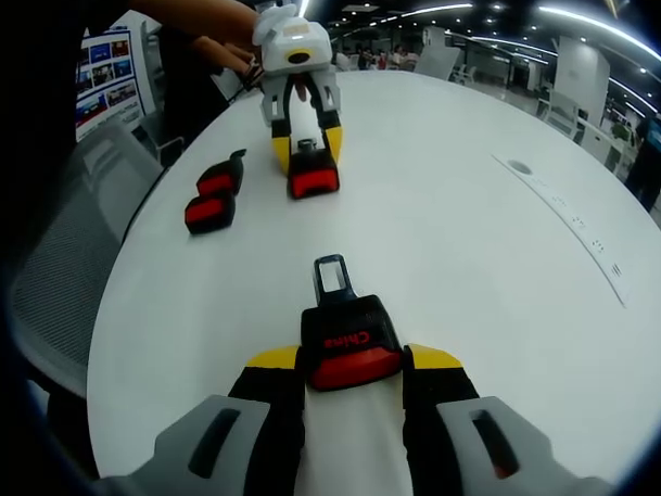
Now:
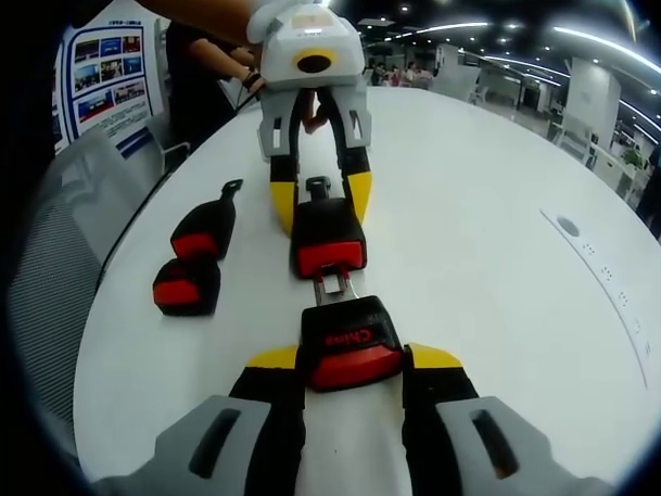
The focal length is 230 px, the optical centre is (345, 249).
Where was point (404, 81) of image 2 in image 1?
[391, 65]
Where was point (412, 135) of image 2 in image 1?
[387, 108]
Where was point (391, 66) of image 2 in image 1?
[377, 50]
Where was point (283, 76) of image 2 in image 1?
[279, 66]
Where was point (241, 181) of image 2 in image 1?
[245, 150]
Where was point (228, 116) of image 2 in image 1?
[223, 106]
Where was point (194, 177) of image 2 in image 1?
[203, 153]
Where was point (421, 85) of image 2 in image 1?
[408, 67]
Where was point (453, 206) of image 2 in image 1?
[410, 152]
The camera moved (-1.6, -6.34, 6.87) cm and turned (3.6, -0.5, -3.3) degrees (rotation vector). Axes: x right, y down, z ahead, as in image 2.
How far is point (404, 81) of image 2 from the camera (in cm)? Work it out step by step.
Match in image 1: (391, 65)
Lens distortion: too large to triangulate
Depth by eye ≈ 402.8 cm
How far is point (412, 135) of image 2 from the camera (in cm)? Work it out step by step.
Match in image 1: (387, 108)
Lens distortion: too large to triangulate
Depth by eye ≈ 40.9 cm
